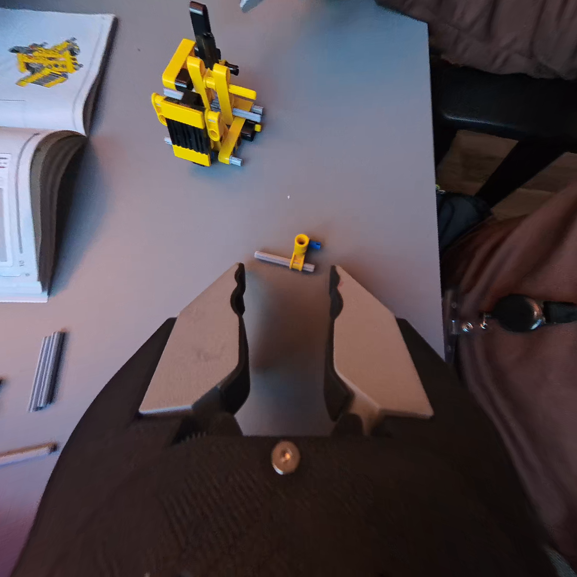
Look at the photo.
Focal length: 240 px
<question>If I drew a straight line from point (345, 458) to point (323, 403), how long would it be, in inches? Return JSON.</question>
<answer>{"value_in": 3.9}</answer>
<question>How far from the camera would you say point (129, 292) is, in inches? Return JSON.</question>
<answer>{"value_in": 6.0}</answer>
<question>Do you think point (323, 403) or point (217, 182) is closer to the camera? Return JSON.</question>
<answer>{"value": "point (323, 403)"}</answer>
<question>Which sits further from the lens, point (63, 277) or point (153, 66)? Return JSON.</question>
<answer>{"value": "point (153, 66)"}</answer>
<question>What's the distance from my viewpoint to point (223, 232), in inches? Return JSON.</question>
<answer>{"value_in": 6.5}</answer>
